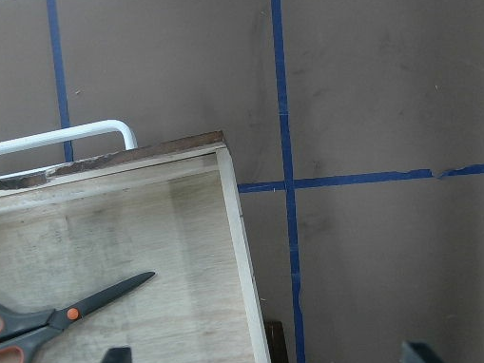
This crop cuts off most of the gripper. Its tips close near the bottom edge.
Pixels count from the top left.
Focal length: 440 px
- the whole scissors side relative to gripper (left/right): Left
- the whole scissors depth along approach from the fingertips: 216 mm
